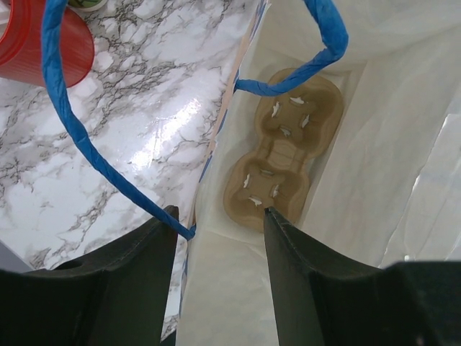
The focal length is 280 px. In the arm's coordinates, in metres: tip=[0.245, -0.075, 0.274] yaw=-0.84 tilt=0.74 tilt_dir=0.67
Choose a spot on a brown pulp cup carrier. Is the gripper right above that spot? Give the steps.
Brown pulp cup carrier: at (297, 122)
Spot straight below the gripper: (218, 165)
Gap right in the picture: about 0.103 m
Gap up in the picture: about 0.058 m
Picture right, in the arm's axes = (cos(yaw), sin(yaw)) = (cos(-0.84), sin(-0.84)) = (0.667, -0.745)
Picture up, in the arm's axes = (-sin(yaw), cos(yaw)) = (0.745, 0.667)
Move = gap right * picture right + gap up * picture up = 0.103 * (0.667, -0.745) + 0.058 * (0.745, 0.667) = (0.112, -0.038) m
New position = tip + move = (0.245, -0.075) + (0.112, -0.038) = (0.357, -0.113) m
Distance to move = sqrt(0.112^2 + (-0.038)^2) = 0.118 m
Lined up (within 0.02 m)? 0.118 >= 0.02, so no
